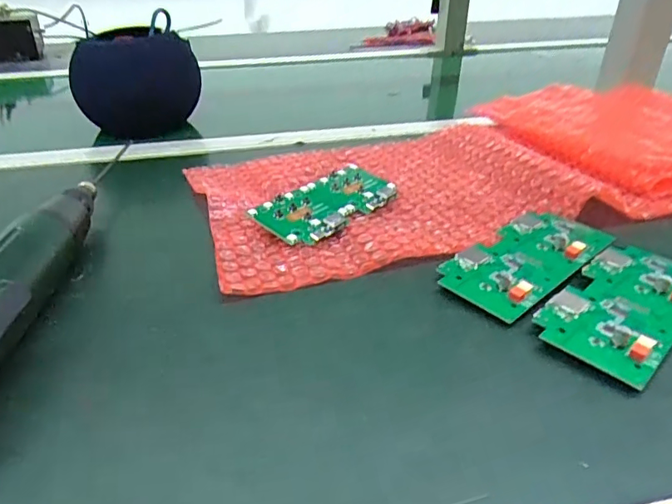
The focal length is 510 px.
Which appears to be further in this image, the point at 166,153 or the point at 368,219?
the point at 166,153

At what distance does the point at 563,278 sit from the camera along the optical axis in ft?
0.97

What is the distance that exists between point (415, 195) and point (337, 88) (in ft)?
1.75

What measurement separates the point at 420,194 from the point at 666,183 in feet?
0.58

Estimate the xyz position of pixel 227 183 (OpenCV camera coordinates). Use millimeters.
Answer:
(-89, -56, 411)

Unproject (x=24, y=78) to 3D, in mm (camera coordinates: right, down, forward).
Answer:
(-616, -343, 968)

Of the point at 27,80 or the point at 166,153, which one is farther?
the point at 27,80

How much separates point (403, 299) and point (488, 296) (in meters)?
0.05

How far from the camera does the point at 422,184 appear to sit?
413 mm

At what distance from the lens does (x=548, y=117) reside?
0.49 m

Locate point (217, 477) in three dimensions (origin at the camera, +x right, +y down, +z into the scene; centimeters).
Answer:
(-7.2, 13.7, 30.5)

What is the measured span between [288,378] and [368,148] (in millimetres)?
256

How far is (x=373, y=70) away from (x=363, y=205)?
640 mm

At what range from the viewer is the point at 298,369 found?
1.000 ft

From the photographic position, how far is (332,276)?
11.77 inches

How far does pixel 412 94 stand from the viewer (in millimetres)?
973

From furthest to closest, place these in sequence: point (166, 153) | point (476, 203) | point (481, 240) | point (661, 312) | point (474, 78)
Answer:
point (474, 78) → point (166, 153) → point (476, 203) → point (481, 240) → point (661, 312)

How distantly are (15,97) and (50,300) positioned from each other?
1.00m

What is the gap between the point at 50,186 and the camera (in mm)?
476

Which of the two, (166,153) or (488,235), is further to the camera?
(166,153)

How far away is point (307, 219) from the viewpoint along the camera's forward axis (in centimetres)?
34.6

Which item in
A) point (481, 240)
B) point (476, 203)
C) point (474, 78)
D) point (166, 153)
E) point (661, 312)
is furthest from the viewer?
point (474, 78)

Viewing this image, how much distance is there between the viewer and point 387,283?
0.30 metres
